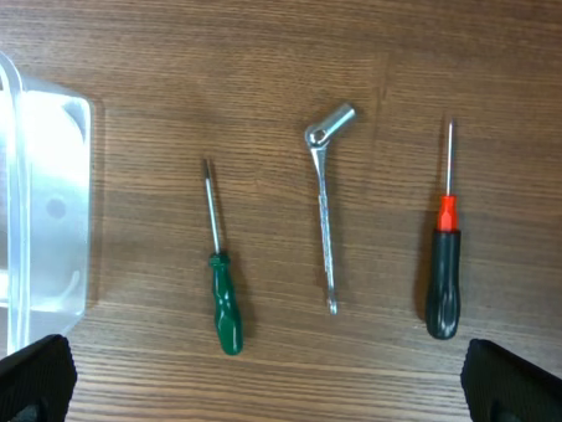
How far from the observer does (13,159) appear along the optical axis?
182 mm

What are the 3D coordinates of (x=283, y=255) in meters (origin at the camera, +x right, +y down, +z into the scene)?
(0.001, 0.031, 0.284)

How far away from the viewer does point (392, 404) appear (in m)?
0.302

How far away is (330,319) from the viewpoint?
11.49 inches

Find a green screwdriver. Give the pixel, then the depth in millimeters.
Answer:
(223, 297), 277 millimeters

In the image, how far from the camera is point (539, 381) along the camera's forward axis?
0.073m

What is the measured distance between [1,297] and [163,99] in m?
0.190

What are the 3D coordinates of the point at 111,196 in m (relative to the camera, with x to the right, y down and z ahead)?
(-0.119, -0.010, 0.278)

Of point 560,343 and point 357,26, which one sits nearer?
point 357,26

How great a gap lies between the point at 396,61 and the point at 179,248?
0.635ft

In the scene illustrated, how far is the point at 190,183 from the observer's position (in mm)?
276

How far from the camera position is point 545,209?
0.278 meters

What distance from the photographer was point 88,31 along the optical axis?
0.260 meters

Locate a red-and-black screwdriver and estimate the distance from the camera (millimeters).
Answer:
[443, 279], 270 millimeters

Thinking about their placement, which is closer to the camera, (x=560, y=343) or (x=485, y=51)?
(x=485, y=51)

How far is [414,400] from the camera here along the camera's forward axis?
0.990 feet

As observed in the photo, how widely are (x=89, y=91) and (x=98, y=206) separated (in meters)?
0.079

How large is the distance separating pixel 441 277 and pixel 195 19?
23.5 cm

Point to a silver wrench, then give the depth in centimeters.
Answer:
(325, 211), 27.7 centimeters
